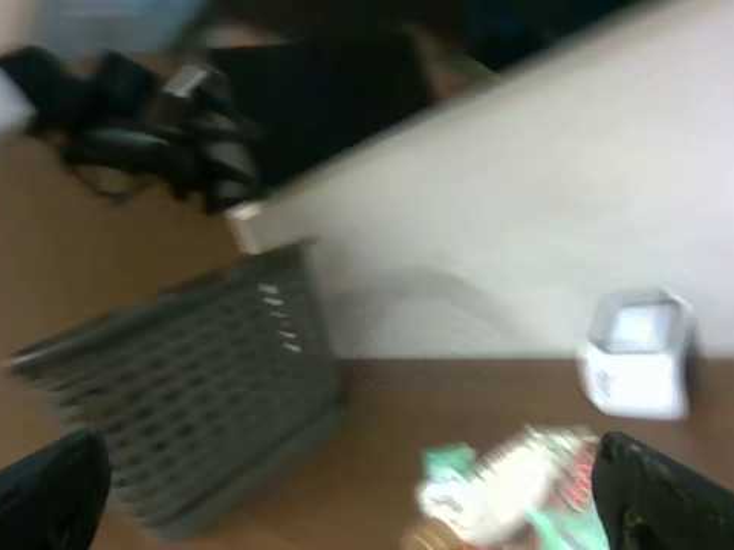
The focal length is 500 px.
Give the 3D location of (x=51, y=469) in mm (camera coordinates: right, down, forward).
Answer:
(-50, 31, 76)

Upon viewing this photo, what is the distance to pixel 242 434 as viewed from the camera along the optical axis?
65.7cm

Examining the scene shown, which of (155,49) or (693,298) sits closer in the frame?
(693,298)

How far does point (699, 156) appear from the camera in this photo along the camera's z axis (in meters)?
0.53

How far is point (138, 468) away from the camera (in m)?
0.56

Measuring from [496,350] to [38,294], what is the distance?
80.0 cm

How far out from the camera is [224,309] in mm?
639

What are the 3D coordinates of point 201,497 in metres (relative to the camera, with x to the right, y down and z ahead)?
(-0.208, 0.279, 0.612)

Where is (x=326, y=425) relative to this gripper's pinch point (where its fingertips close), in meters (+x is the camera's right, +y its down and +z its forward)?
(-0.059, 0.198, 0.669)

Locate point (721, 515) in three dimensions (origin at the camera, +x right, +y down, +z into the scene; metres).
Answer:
(0.046, 0.031, 0.066)

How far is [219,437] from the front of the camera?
632 mm

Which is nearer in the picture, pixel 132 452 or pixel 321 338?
pixel 132 452

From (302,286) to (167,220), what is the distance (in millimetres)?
469

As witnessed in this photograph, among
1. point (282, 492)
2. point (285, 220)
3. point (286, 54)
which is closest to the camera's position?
point (282, 492)

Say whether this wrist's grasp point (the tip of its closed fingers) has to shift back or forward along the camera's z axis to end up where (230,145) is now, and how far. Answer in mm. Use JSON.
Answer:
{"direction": "forward", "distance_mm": 428}

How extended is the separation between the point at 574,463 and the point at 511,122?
423 millimetres

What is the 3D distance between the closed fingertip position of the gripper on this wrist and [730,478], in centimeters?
45.0

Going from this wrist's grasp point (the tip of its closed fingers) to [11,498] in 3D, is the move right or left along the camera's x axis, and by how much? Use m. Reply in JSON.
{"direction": "left", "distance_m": 0.046}

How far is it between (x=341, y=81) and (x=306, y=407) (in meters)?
0.81

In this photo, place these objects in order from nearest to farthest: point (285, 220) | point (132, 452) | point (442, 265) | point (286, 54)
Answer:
point (132, 452), point (442, 265), point (285, 220), point (286, 54)

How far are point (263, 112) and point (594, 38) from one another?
83.0 centimetres

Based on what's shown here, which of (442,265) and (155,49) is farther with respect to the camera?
(155,49)

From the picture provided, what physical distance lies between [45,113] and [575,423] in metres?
0.62

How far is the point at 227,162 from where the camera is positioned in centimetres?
53.3

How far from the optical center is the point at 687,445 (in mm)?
462

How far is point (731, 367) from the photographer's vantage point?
55.7 centimetres

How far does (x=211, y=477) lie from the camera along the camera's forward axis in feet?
2.05
